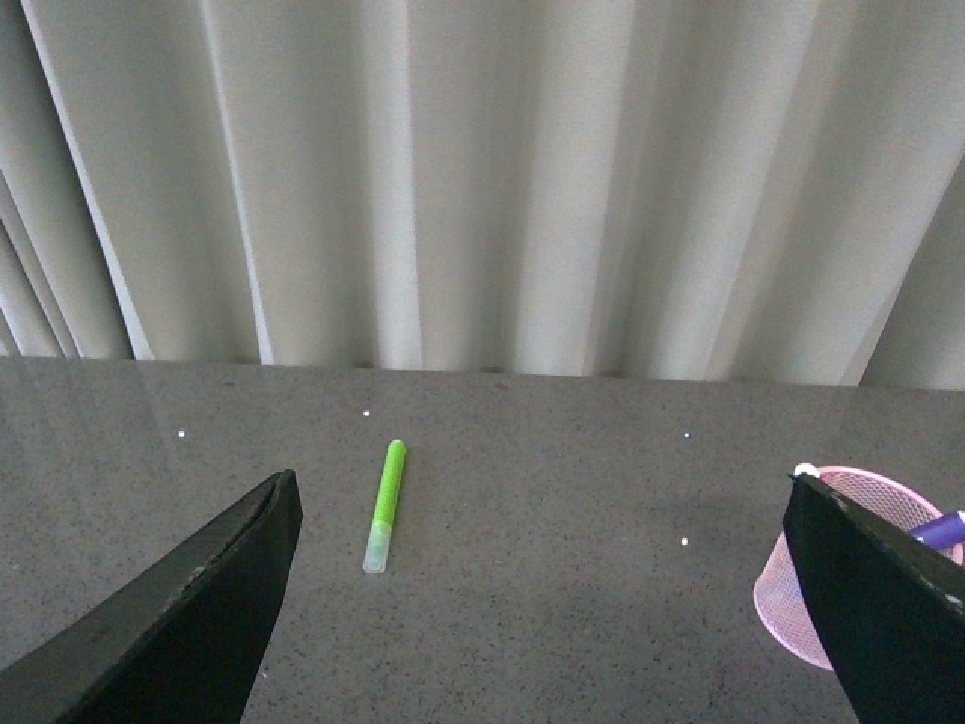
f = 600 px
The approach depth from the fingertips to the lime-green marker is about 28 centimetres.
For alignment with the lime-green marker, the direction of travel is left.
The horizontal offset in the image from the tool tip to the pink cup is 4 centimetres to the right.
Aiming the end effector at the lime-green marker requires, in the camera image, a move down.
